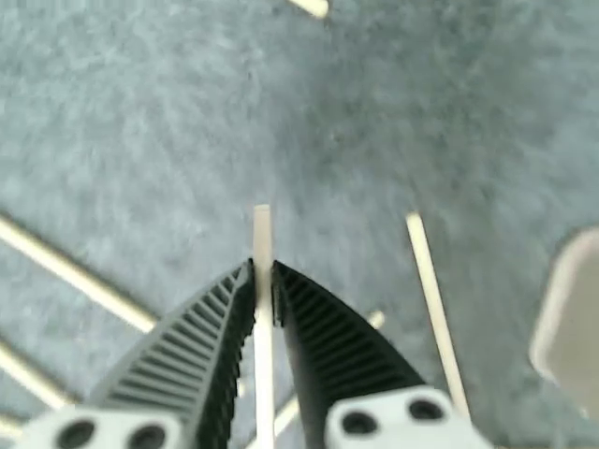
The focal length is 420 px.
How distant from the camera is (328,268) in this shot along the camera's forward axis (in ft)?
0.572

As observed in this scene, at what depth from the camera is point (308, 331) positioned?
100 mm

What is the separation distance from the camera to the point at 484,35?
14.6 centimetres

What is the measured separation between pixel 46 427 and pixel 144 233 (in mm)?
110

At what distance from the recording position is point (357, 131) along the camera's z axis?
0.517 ft

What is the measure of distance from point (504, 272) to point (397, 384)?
4.38 inches

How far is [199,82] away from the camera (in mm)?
155

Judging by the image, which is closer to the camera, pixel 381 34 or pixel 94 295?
pixel 381 34

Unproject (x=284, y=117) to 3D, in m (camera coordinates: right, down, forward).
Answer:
(-0.005, -0.041, 0.157)

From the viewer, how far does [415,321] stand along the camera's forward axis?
0.181 meters

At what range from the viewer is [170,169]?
0.164 meters

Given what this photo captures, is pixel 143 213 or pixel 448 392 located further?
pixel 448 392

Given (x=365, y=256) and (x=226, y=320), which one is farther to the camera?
(x=365, y=256)

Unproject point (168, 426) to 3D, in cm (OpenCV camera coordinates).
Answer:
(-2.1, 3.3, 7.0)

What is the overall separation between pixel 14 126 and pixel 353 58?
0.130 m

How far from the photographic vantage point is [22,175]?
167mm

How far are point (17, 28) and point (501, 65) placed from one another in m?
0.172
